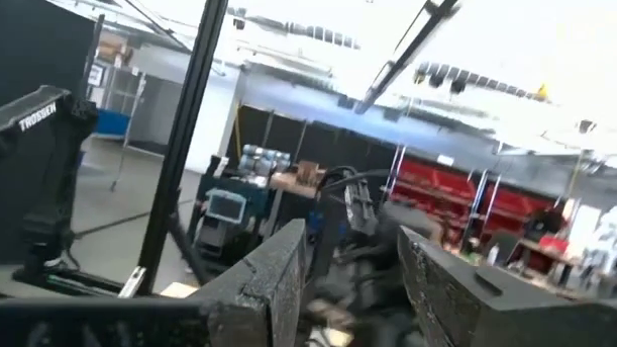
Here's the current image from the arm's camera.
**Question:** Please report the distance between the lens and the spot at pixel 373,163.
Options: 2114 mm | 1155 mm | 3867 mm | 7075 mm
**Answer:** 3867 mm

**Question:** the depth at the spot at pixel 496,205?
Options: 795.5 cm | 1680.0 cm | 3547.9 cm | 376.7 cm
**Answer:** 376.7 cm

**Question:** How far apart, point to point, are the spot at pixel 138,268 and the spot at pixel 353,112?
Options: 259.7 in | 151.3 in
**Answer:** 151.3 in

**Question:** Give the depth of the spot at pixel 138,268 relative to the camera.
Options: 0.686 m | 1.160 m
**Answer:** 0.686 m

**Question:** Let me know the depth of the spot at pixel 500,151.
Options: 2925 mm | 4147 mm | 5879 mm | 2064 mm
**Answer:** 4147 mm

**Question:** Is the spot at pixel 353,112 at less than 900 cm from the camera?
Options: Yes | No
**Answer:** Yes

